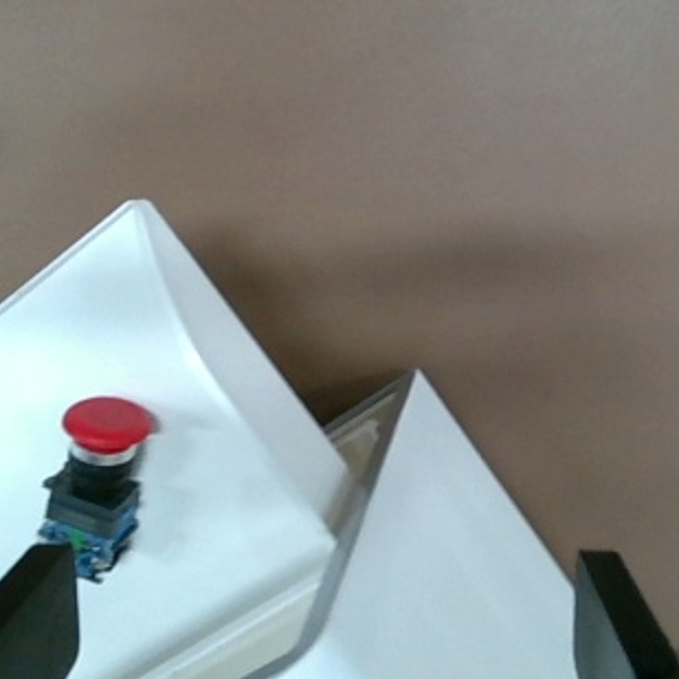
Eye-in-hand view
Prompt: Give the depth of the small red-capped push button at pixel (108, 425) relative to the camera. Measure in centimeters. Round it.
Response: roughly 38cm

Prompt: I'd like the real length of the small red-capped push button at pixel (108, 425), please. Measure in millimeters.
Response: roughly 40mm

